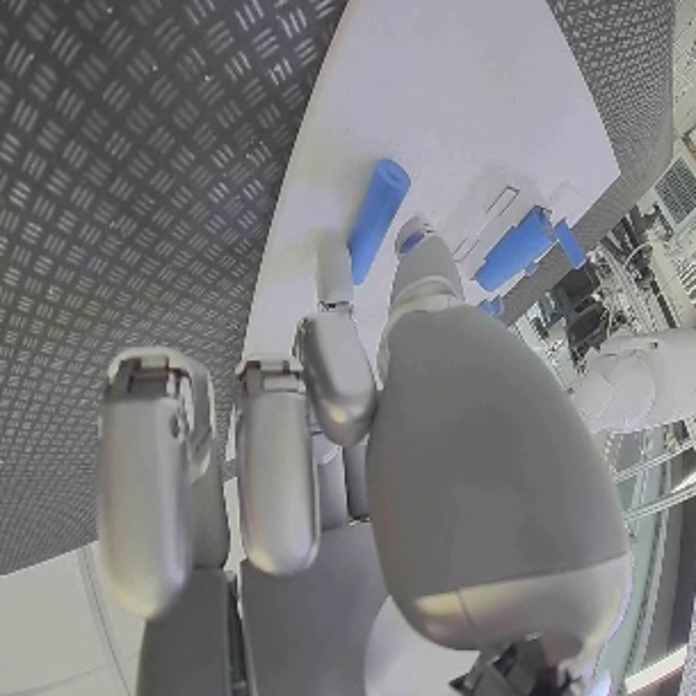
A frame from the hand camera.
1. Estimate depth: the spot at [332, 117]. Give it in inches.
The camera is 3.5 in from the spot at [332, 117].
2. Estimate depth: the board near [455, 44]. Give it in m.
0.081 m, roughly.
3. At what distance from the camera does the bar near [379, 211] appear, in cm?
That's 11.0 cm.
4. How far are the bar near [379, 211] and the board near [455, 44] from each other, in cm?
It comes to 5.7 cm.
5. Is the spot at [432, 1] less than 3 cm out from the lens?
no
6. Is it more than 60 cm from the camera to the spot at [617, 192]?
no
